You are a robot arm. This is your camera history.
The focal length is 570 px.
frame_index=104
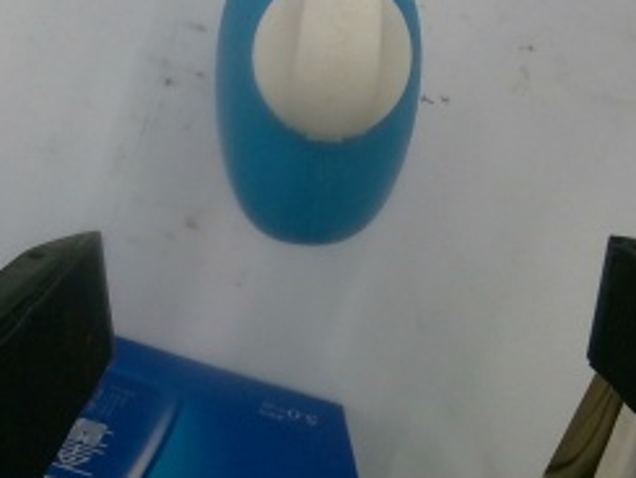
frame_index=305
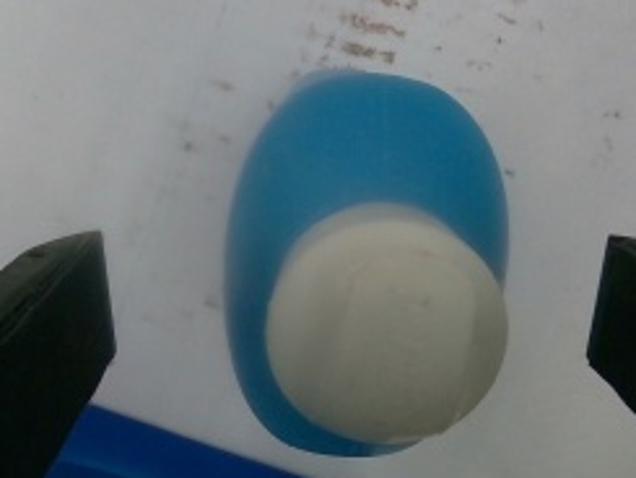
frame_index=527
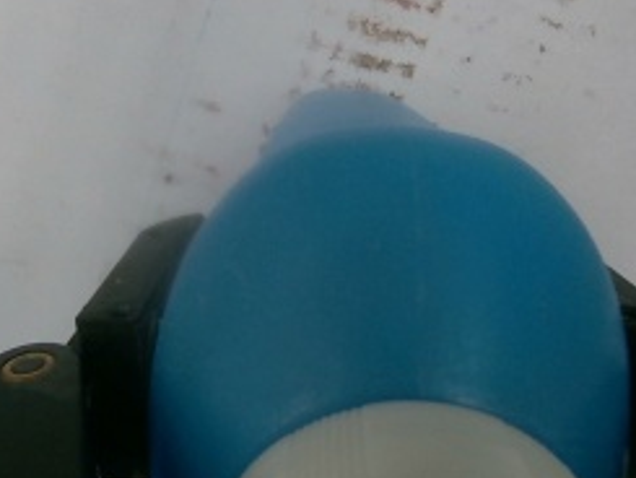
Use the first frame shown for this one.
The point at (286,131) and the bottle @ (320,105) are 1.2 cm apart.
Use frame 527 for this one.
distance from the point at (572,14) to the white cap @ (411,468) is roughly 20.1 cm
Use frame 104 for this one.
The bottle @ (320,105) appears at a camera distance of 11.5 cm.
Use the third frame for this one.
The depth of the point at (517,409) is 6.3 cm.
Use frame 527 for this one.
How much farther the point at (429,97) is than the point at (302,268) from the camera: 14.2 cm.
